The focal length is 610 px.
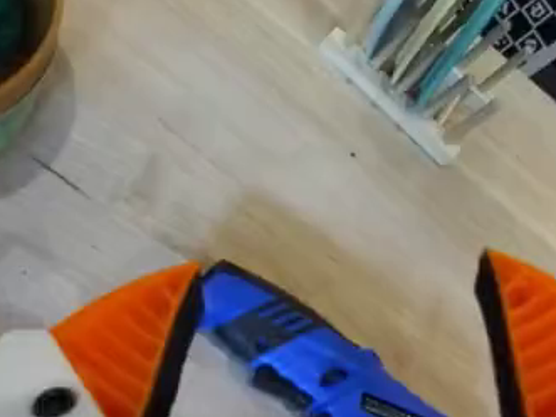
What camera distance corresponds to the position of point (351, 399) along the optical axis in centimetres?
32.3

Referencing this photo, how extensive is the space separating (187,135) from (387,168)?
14.3 centimetres

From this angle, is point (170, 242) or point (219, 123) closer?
point (170, 242)

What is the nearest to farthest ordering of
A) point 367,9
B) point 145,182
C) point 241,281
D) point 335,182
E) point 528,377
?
point 528,377
point 241,281
point 145,182
point 335,182
point 367,9

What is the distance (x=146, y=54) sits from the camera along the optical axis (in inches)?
15.47

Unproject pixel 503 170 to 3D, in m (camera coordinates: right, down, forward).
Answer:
(0.179, -0.030, 0.479)

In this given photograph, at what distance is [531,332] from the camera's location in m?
0.143

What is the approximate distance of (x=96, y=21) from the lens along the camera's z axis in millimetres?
388

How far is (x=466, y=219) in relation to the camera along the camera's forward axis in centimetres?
44.8

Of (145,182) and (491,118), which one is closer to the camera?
(145,182)

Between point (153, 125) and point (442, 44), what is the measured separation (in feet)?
0.621

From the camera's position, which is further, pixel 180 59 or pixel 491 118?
pixel 491 118

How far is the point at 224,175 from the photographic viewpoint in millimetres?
386

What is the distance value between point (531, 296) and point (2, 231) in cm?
27.0

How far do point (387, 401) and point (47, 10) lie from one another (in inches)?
10.01

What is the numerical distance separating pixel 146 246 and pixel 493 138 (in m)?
0.291

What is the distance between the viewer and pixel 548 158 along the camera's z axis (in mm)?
503

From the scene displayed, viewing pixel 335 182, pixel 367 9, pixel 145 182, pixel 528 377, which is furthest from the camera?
pixel 367 9

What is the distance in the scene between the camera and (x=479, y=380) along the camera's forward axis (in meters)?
0.407

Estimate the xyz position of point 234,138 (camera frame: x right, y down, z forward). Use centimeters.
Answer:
(-2.7, -4.4, 39.7)

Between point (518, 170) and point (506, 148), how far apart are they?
0.066 ft

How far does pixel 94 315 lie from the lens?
15.6 cm

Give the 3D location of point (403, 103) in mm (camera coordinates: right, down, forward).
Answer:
(91, -75, 441)
